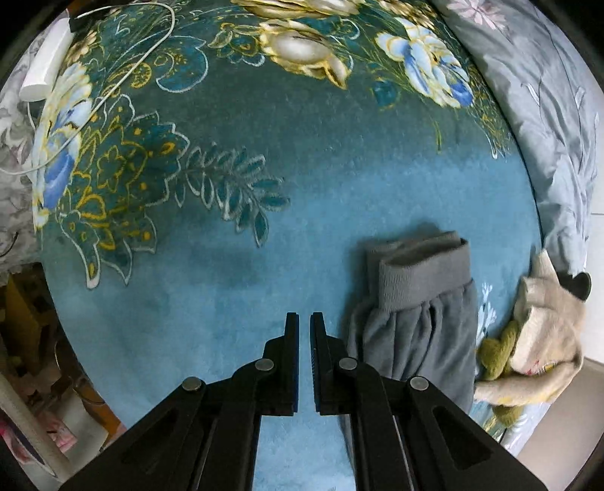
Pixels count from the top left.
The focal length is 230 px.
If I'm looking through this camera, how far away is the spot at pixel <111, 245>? 11.2 cm
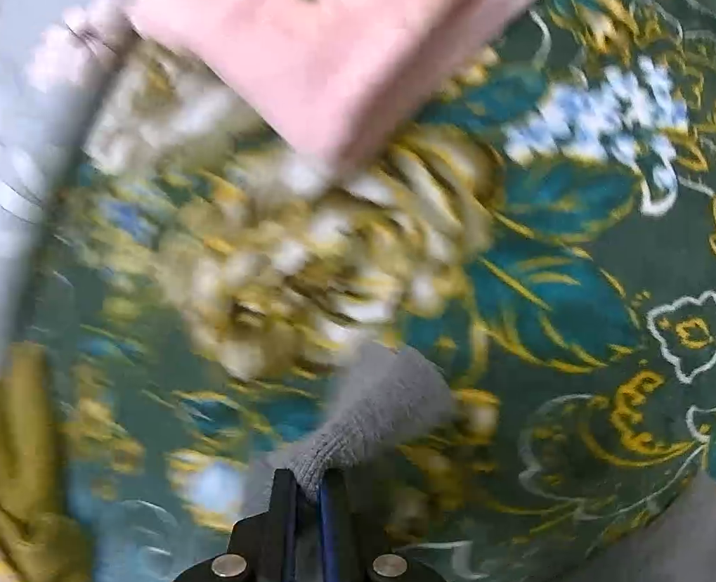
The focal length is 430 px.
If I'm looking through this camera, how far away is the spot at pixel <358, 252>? 27.1 cm
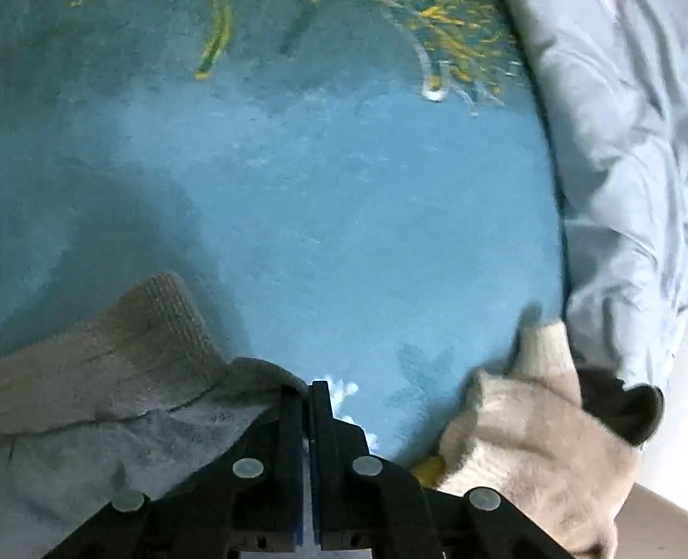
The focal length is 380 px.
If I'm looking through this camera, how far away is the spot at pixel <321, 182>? 20.8 cm
